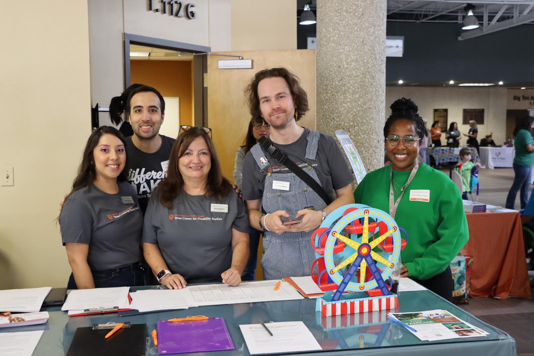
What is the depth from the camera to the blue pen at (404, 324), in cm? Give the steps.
Edges: (388, 316), (416, 331)
Physical span across the view ≈ 11.4 cm
Span in the image = √((416 - 388)² + (331 - 316)²) = 32 px
Focal length ≈ 470 px
Depth = focal length · physical span / span in the image = 470 · 11.4 / 32 = 167.4 cm
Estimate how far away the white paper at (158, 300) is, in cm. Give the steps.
Edges: (130, 305), (195, 300)
Physical span across the view ≈ 26.0 cm
Span in the image = √((195 - 130)² + (305 - 300)²) = 65 px
Depth = focal length · physical span / span in the image = 470 · 26.0 / 65 = 188.0 cm
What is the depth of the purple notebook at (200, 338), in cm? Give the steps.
Edges: (156, 337), (229, 333)
Physical span across the view ≈ 23.6 cm
Span in the image = √((229 - 156)² + (337 - 333)²) = 73 px
Depth = focal length · physical span / span in the image = 470 · 23.6 / 73 = 151.9 cm
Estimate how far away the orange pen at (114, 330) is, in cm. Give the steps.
Edges: (104, 337), (124, 323)
Physical span across the view ≈ 8.1 cm
Span in the image = √((124 - 104)² + (337 - 323)²) = 24 px
Depth = focal length · physical span / span in the image = 470 · 8.1 / 24 = 158.6 cm
